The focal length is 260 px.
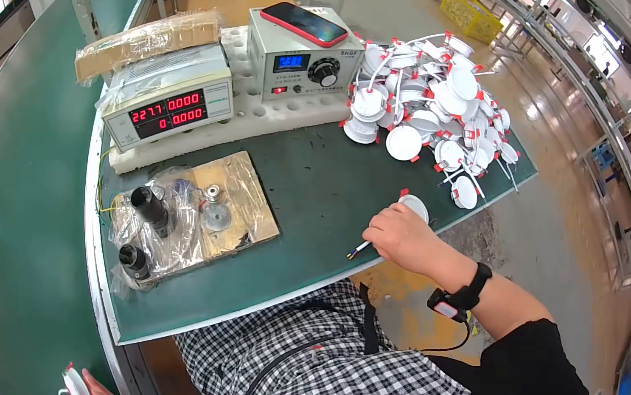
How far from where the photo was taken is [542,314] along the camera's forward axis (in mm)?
230

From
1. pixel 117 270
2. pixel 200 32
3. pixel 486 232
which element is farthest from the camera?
pixel 486 232

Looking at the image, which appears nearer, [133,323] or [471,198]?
[133,323]

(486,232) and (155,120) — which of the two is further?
(486,232)

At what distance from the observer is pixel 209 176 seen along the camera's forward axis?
423 millimetres

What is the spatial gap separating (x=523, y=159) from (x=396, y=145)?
537 mm

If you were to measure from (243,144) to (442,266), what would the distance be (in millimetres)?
403

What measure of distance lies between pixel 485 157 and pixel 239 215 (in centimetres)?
56.5

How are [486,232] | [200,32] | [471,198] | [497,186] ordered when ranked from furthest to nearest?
[486,232]
[497,186]
[471,198]
[200,32]

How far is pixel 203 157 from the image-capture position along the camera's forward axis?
1.507ft

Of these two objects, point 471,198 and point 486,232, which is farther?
point 486,232

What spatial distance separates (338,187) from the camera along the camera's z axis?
1.582 ft

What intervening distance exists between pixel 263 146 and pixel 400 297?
3.279 ft

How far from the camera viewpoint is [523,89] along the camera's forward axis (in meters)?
2.66

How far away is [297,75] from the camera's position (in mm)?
455

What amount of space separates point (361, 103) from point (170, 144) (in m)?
0.37

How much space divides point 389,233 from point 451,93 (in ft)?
1.00

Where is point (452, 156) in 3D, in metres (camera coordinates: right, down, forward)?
(0.303, -0.091, 0.516)

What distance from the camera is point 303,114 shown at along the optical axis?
0.50 m

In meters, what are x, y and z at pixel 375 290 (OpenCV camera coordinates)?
(0.280, 0.442, 1.157)

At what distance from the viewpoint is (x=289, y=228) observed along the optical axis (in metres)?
0.43

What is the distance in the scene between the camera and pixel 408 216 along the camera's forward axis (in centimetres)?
38.3

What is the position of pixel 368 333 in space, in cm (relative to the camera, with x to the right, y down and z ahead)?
(8.4, 21.7, 37.2)
